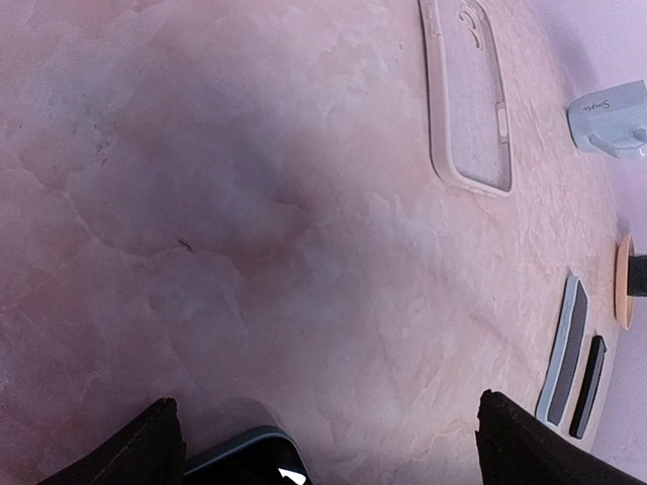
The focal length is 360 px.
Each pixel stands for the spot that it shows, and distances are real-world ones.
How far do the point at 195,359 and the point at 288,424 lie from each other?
4.5cm

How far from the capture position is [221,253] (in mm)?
109

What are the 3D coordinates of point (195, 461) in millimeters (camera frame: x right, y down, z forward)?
(-42, 71, 96)

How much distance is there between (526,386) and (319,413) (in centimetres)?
21.1

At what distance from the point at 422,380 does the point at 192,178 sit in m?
0.14

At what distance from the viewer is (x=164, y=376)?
96 mm

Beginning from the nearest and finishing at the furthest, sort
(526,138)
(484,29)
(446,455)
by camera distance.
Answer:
(446,455), (484,29), (526,138)

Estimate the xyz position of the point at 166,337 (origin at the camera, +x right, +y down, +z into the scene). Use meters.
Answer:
(-0.047, 0.028, 0.097)

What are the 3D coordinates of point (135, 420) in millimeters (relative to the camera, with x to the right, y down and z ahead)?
(-49, 46, 76)

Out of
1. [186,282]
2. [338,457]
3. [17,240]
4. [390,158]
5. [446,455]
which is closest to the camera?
[17,240]

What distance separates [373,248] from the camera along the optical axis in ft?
0.48

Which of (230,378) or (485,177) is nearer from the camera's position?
(230,378)

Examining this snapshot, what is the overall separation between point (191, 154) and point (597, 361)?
56.0 cm

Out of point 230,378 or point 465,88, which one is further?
point 465,88

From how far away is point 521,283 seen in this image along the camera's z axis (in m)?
0.23

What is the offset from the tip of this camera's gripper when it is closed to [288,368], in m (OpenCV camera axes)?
(-0.014, -0.006, 0.027)

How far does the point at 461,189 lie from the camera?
7.43 inches

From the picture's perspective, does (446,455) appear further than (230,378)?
Yes

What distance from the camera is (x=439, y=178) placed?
17.6 centimetres

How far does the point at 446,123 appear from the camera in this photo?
164 mm

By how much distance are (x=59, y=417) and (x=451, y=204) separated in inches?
7.62

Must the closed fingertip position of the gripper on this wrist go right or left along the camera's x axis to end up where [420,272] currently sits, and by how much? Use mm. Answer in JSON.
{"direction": "right", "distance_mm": 44}

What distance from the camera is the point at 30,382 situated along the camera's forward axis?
7.2cm

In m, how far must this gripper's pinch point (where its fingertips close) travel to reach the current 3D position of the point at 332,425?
0.04

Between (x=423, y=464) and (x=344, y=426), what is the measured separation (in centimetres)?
7.2

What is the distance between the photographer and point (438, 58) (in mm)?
170

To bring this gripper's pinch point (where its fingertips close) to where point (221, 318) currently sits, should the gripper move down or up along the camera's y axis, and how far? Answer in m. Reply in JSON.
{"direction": "up", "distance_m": 0.027}
